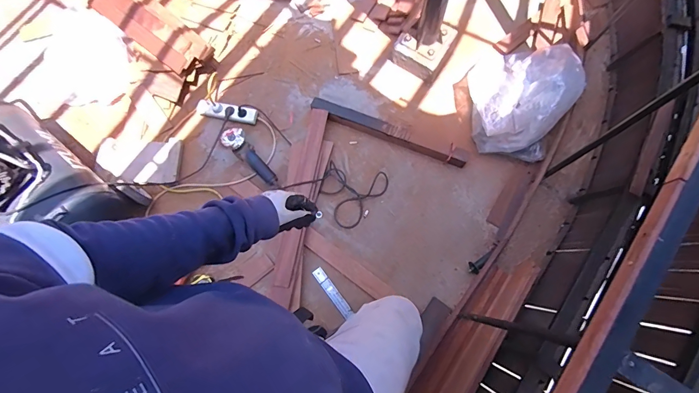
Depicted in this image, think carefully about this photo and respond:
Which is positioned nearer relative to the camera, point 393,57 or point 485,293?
point 485,293

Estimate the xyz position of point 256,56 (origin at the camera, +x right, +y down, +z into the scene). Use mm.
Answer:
(-397, -597, 1555)

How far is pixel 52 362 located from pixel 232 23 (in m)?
1.656

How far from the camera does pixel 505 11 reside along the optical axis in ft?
5.159

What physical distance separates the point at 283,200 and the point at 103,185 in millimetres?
925

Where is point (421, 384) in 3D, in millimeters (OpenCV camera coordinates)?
(236, 612, 1186)

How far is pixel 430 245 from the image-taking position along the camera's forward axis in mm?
1338

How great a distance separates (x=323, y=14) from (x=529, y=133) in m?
0.999

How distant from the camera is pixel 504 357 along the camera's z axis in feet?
3.786

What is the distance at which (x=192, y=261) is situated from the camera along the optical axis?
0.507 m

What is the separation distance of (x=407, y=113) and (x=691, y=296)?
3.308 feet

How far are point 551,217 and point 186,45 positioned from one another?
1.506 m

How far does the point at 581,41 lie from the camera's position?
1345mm

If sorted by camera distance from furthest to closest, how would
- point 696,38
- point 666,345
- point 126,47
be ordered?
1. point 126,47
2. point 696,38
3. point 666,345

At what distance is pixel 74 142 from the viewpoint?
58.71 inches

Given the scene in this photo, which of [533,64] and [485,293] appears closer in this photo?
[485,293]

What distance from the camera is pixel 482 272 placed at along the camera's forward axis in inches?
47.93

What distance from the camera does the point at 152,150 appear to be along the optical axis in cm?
141.9

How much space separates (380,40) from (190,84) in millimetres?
802

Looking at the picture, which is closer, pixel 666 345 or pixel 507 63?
pixel 666 345

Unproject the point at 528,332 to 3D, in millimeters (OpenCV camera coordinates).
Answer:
(562, 425, 1143)

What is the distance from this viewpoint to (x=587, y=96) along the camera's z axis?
1484mm

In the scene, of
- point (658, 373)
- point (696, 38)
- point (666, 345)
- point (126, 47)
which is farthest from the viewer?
point (126, 47)
